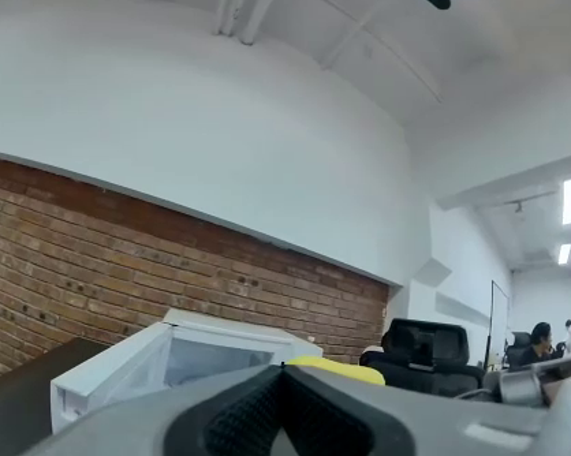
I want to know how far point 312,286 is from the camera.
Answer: Looks like 45.0 in.
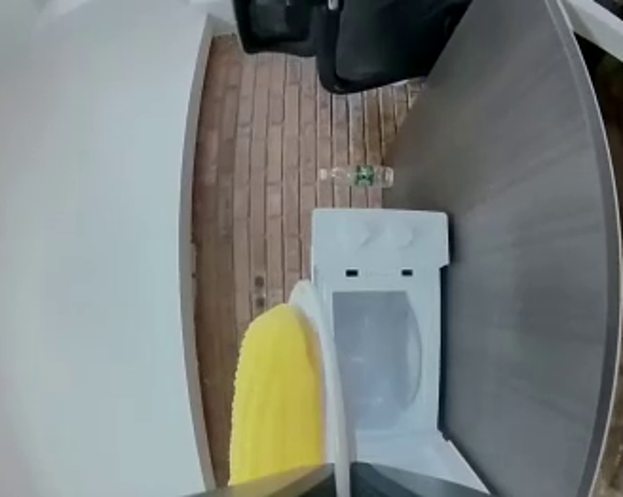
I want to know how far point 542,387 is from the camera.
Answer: Looks like 9.0 in.
